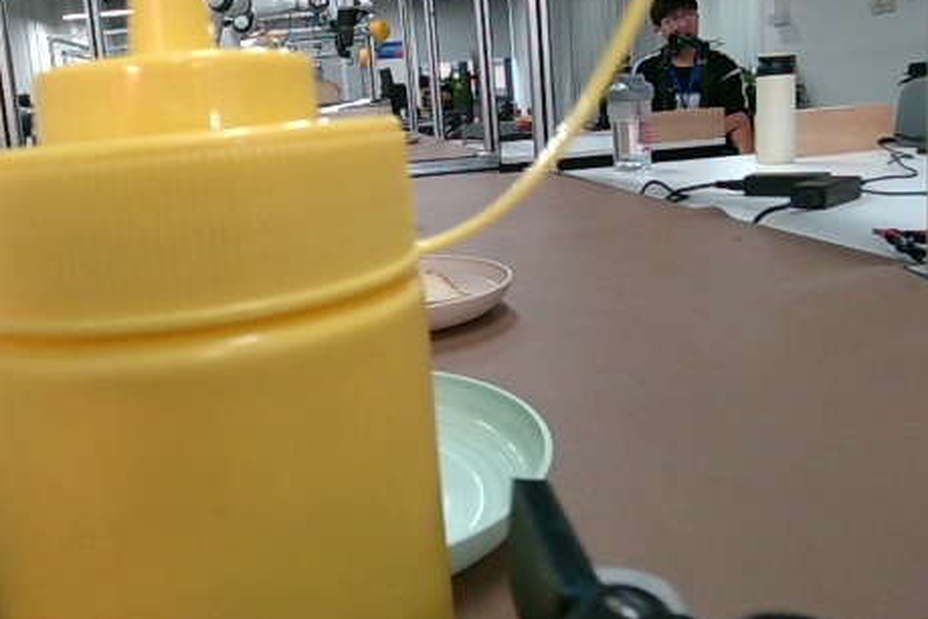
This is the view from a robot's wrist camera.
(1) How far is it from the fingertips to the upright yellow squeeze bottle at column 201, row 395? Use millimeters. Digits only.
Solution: 100
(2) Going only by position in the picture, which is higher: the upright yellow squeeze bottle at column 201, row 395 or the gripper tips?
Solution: the upright yellow squeeze bottle at column 201, row 395
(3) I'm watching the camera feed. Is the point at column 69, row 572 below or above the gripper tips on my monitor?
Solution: below
